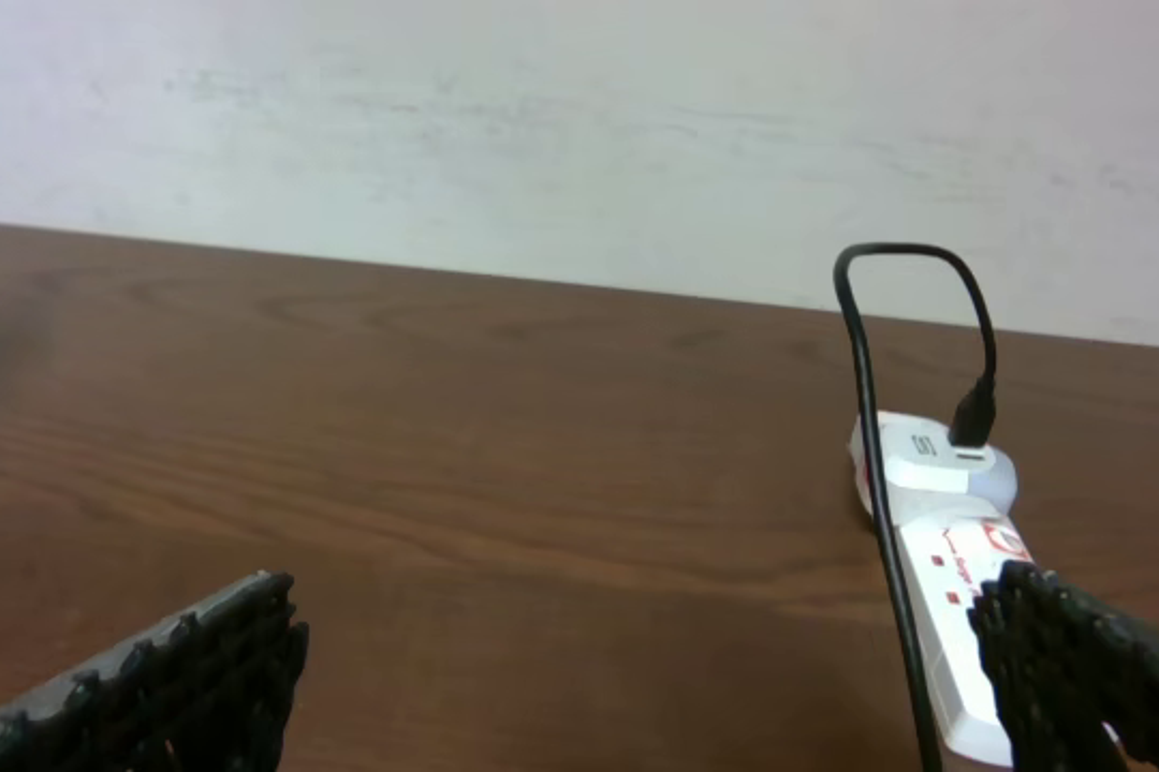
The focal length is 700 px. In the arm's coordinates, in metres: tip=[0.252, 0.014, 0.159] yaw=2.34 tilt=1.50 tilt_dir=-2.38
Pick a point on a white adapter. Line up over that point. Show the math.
White adapter: pixel (951, 483)
Where the gripper would land: below the image
Offset right in the image ~ 0.157 m
Offset up in the image ~ 0.193 m
Image right, in the arm's axes = (cos(yaw), sin(yaw)) = (cos(2.34), sin(2.34)) = (-0.696, 0.718)
Image up, in the arm's axes = (-sin(yaw), cos(yaw)) = (-0.718, -0.696)
Move = offset right * image right + offset up * image up = 0.157 * (-0.696, 0.718) + 0.193 * (-0.718, -0.696) = (-0.248, -0.022) m
New position = tip + move = (0.252, 0.014) + (-0.248, -0.022) = (0.004, -0.008) m
Length of the move = sqrt((-0.248)**2 + (-0.022)**2) = 0.249 m
Lined up before the move (within 0.02 m)? 0.249 >= 0.02, so no
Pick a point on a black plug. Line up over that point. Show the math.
Black plug: pixel (975, 417)
Where the gripper would land: below the image
Offset right in the image ~ 0.171 m
Offset up in the image ~ 0.217 m
Image right, in the arm's axes = (cos(yaw), sin(yaw)) = (cos(2.34), sin(2.34)) = (-0.696, 0.718)
Image up, in the arm's axes = (-sin(yaw), cos(yaw)) = (-0.718, -0.696)
Move = offset right * image right + offset up * image up = 0.171 * (-0.696, 0.718) + 0.217 * (-0.718, -0.696) = (-0.275, -0.028) m
New position = tip + move = (0.252, 0.014) + (-0.275, -0.028) = (-0.023, -0.014) m
Length of the move = sqrt((-0.275)**2 + (-0.028)**2) = 0.276 m
Lined up before the move (within 0.02 m)? 0.276 >= 0.02, so no
